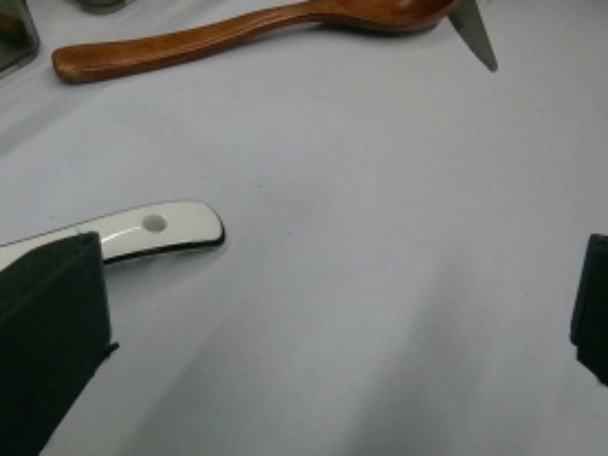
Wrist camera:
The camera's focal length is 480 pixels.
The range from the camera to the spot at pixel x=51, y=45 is 18.2 centimetres.
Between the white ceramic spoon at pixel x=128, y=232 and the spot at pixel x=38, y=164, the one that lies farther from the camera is the spot at pixel x=38, y=164.
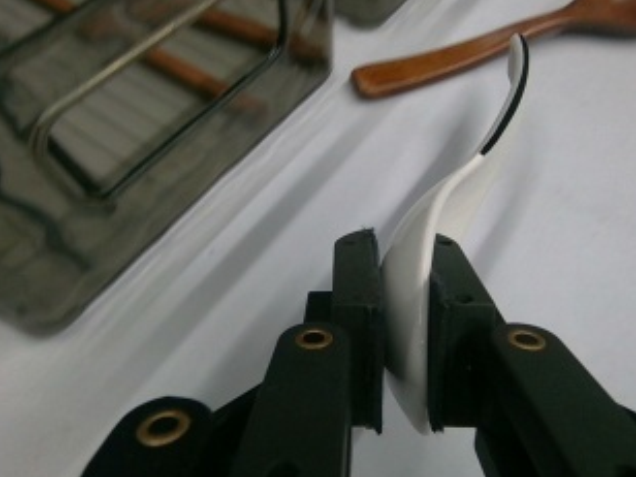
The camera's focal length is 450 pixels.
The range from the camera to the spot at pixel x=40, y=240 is 11.5 centimetres.
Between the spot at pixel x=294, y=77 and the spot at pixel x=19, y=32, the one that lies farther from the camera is the spot at pixel x=19, y=32.
